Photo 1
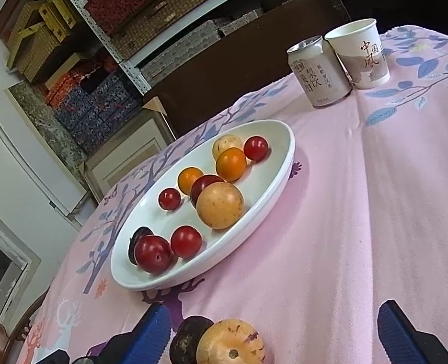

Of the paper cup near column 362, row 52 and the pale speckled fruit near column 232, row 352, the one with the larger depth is the paper cup.
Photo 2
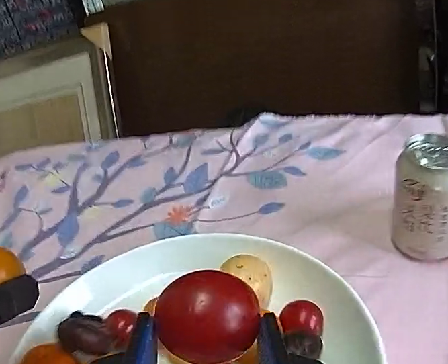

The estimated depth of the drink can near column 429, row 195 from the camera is 27.7 centimetres.
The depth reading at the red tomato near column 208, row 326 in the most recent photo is 10.8 centimetres.
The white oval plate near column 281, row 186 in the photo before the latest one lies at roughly 25.0 centimetres from the camera.
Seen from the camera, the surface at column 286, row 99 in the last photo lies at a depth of 108.0 centimetres.
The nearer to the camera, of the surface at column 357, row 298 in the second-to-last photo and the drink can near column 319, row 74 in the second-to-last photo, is the surface at column 357, row 298 in the second-to-last photo.
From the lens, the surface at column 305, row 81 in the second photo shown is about 104.3 centimetres away.
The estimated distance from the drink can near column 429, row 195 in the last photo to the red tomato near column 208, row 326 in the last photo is 23.1 centimetres.
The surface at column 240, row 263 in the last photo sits 29.5 centimetres from the camera.
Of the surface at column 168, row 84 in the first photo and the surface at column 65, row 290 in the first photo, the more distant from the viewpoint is the surface at column 168, row 84 in the first photo.
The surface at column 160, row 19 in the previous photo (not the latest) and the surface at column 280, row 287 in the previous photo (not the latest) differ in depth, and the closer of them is the surface at column 280, row 287 in the previous photo (not the latest).
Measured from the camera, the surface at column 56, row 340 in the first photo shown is 35.2 centimetres away.
